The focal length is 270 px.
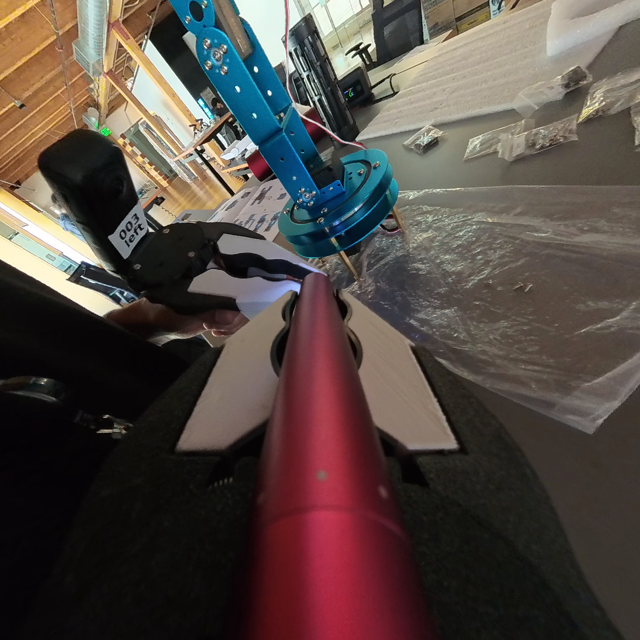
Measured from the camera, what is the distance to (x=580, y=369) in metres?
0.14

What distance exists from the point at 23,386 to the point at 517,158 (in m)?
0.44

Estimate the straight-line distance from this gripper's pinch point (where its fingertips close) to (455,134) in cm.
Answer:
33.1

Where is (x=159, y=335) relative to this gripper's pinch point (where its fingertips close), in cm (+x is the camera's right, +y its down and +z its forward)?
(-16.2, 3.1, 11.9)

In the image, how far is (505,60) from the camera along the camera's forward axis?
0.36m

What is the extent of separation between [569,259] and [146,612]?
0.814 feet

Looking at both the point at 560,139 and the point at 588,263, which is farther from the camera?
the point at 560,139

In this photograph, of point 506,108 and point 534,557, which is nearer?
point 534,557

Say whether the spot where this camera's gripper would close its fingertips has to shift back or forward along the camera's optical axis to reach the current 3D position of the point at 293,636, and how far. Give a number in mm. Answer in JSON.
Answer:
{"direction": "back", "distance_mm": 116}

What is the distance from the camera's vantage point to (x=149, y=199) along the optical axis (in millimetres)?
3391

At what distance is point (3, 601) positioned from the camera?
128 millimetres

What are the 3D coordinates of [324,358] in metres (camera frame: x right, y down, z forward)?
(0.001, 0.009, 0.065)

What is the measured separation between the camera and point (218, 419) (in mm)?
69

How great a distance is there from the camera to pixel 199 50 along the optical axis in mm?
167

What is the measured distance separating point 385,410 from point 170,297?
188 mm

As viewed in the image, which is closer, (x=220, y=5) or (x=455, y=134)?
(x=220, y=5)

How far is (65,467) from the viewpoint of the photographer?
17.5 cm

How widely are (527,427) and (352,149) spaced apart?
19.80 inches

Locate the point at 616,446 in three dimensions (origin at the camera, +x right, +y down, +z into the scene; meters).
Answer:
(0.134, 0.057, 0.121)

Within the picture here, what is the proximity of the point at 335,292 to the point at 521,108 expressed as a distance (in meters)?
0.33

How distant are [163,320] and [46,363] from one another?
83 mm

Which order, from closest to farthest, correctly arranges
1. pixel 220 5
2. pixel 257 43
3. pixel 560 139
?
pixel 220 5 < pixel 257 43 < pixel 560 139

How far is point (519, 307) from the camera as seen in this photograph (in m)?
0.18

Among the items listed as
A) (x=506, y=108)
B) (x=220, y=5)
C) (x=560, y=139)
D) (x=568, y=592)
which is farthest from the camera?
(x=506, y=108)

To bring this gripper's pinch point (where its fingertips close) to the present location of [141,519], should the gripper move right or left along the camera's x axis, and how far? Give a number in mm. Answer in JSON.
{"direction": "left", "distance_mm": 33}

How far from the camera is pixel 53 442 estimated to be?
18.0cm

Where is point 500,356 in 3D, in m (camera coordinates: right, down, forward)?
(0.112, 0.023, 0.166)
